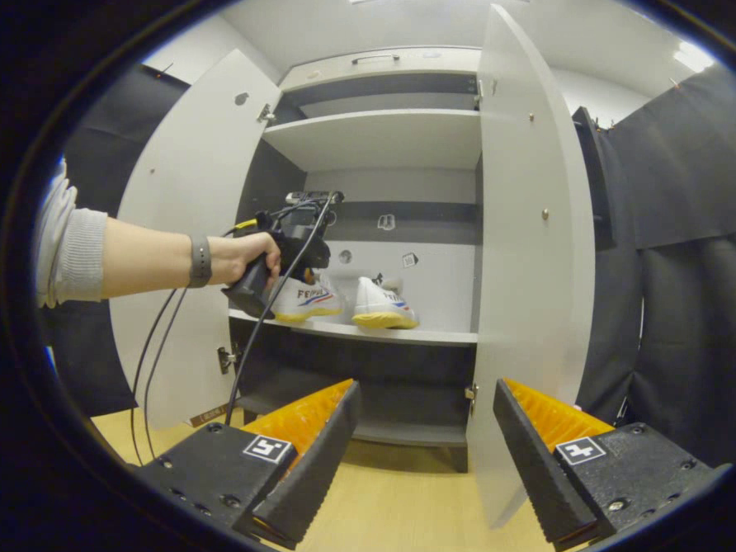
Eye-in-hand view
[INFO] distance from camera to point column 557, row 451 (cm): 5.1
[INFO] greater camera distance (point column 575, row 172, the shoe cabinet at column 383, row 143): shoe cabinet at column 383, row 143
